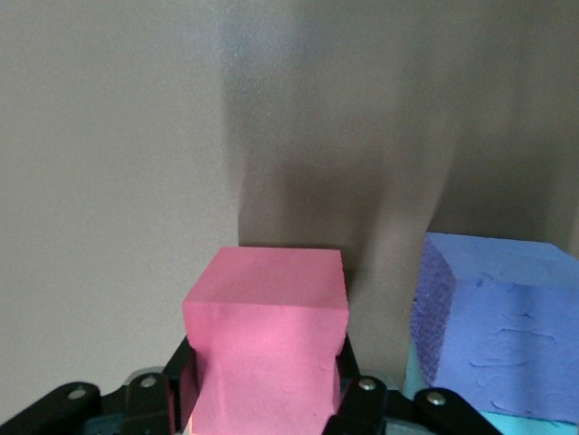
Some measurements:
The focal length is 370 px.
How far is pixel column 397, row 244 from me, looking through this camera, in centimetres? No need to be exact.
20 cm

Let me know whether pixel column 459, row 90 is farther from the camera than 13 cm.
Yes

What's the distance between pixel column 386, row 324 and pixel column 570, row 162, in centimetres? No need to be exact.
12 cm

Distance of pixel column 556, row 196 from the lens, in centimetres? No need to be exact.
18 cm

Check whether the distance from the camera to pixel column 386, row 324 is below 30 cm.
Yes

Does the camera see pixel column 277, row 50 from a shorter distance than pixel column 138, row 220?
Yes

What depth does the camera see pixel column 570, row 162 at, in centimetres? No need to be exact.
18 cm

